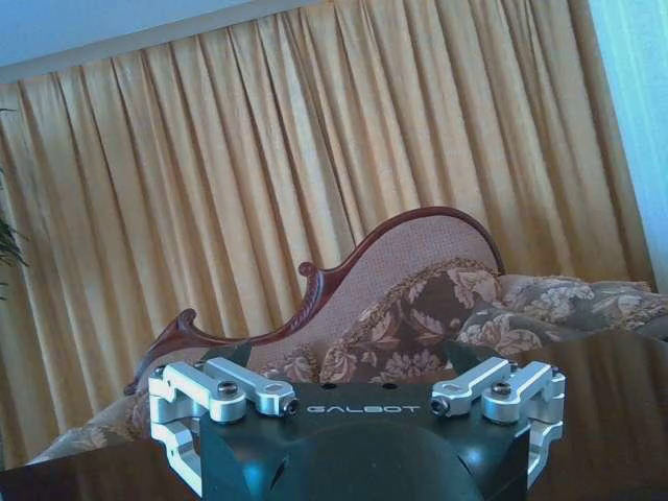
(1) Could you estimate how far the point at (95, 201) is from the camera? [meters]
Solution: 2.30 meters
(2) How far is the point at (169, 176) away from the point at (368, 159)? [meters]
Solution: 1.13 meters
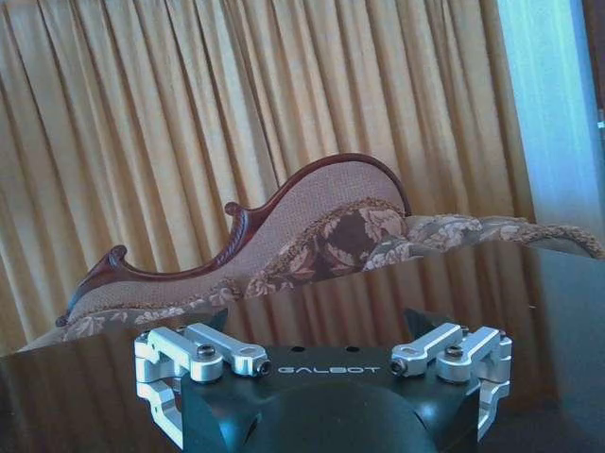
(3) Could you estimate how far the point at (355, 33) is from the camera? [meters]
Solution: 2.22 meters
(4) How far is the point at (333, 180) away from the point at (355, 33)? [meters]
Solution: 1.12 meters
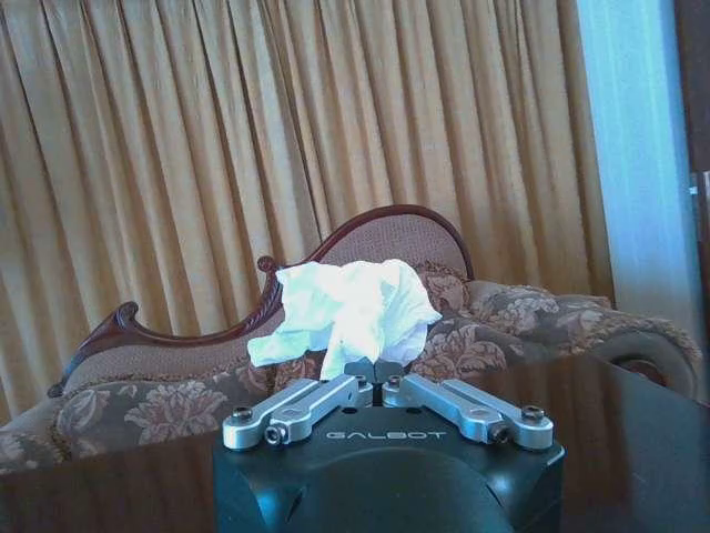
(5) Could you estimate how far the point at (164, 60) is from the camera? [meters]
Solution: 2.09 meters
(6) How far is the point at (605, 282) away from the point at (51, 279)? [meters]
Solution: 2.89 meters
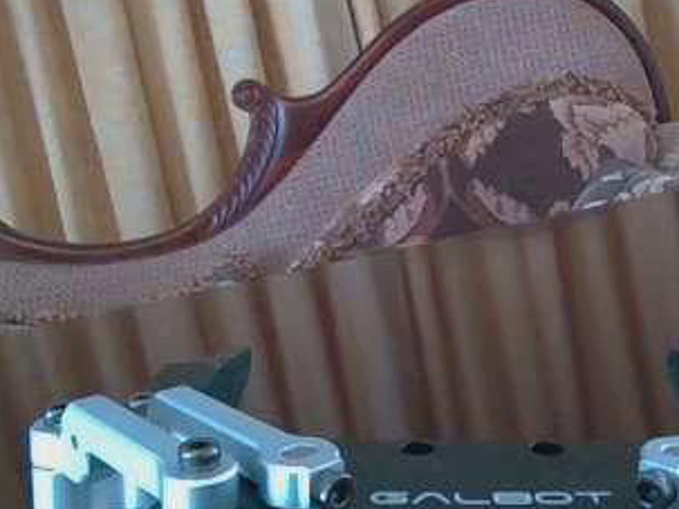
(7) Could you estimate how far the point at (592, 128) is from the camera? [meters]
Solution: 1.42 meters
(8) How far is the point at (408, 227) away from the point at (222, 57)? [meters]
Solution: 0.96 meters
